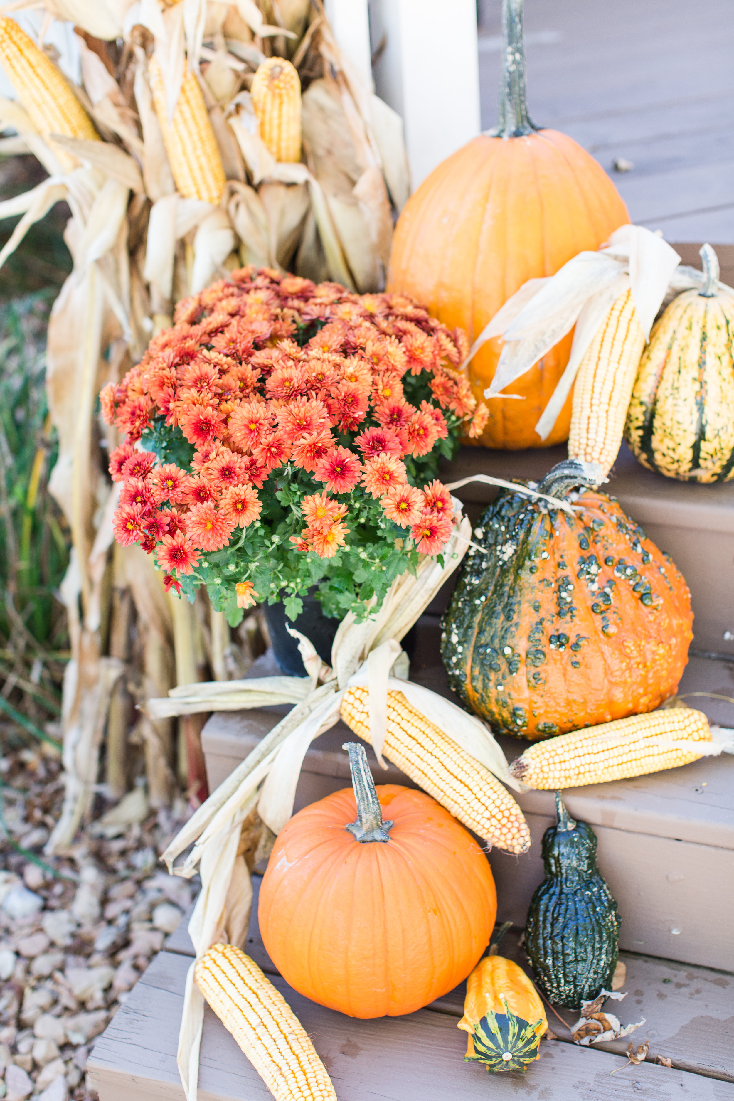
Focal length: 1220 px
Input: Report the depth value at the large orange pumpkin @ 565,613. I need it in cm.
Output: Its depth is about 103.1 centimeters.
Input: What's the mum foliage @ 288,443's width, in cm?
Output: Just about 29.6 centimeters.
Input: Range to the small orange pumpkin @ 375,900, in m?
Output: It's about 0.948 meters away.
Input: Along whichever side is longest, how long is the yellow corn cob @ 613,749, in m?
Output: Best guess, 0.169 meters.
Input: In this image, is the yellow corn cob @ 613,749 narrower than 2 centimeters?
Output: No.
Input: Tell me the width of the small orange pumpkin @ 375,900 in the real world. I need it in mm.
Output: Somewhere near 185 millimeters.
